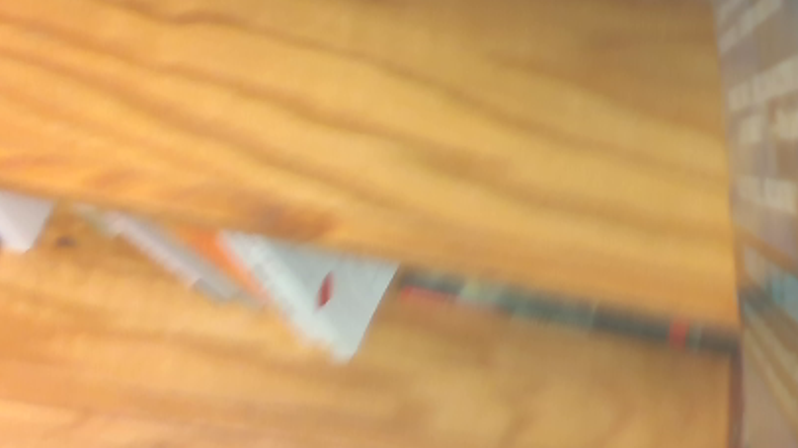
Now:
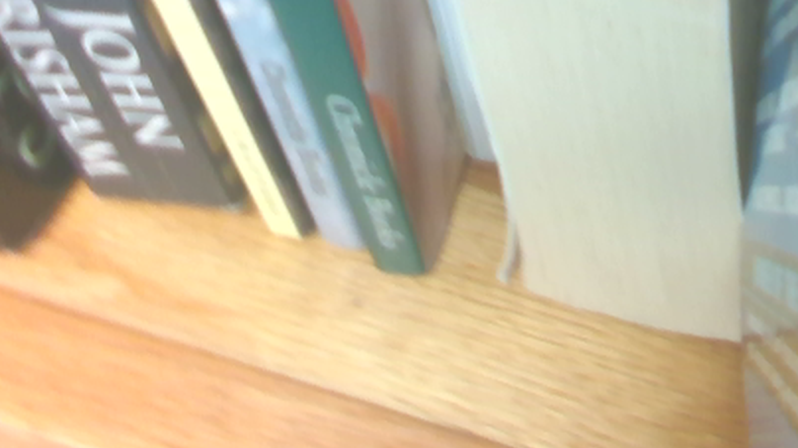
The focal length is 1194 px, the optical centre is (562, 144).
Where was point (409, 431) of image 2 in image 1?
out of view
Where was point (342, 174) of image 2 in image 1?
out of view
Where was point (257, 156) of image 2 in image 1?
out of view
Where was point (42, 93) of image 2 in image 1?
out of view
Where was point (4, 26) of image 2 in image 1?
out of view
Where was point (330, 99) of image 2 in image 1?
out of view
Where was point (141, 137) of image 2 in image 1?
out of view
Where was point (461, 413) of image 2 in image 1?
out of view
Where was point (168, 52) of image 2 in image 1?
out of view
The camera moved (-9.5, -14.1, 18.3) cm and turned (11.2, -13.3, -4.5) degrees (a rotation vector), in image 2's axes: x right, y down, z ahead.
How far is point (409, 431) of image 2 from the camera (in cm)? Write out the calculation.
Match in image 1: out of view, so can't triangulate
Depth by eye: about 15.1 cm
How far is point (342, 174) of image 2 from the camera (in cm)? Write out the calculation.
Match in image 1: out of view, so can't triangulate
Depth by eye: about 14.2 cm
